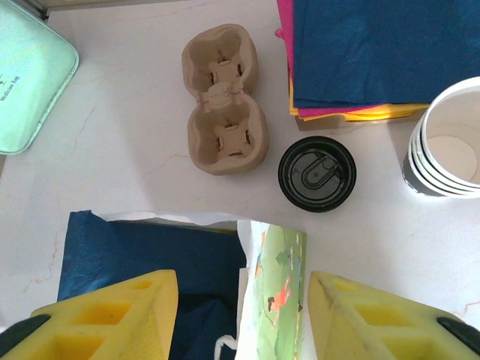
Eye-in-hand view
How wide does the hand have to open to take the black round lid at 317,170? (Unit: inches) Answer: I'd say 3.5 in.
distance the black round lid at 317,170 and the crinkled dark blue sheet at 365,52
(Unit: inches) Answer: It's about 6.0 in.
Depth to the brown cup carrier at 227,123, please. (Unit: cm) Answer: Depth: 42.8 cm.
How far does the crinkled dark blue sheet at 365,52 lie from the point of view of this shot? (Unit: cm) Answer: 35.1 cm.
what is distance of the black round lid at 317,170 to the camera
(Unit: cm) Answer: Approximately 35.9 cm.
